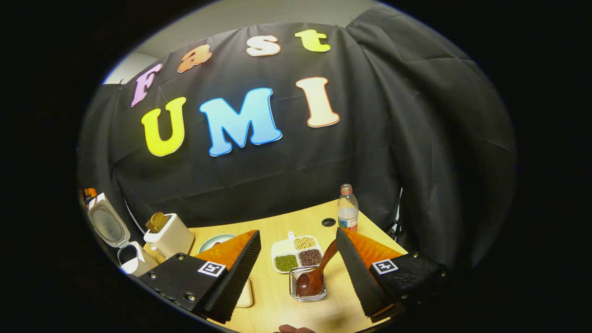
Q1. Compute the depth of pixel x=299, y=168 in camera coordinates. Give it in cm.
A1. 69.8 centimetres

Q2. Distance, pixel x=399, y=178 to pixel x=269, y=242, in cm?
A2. 70.8 centimetres

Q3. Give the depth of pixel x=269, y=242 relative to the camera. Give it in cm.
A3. 45.2 centimetres

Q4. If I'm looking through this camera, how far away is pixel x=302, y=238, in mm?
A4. 436 millimetres

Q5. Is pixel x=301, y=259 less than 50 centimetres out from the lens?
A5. yes

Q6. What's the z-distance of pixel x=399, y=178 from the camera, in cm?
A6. 65.5 centimetres

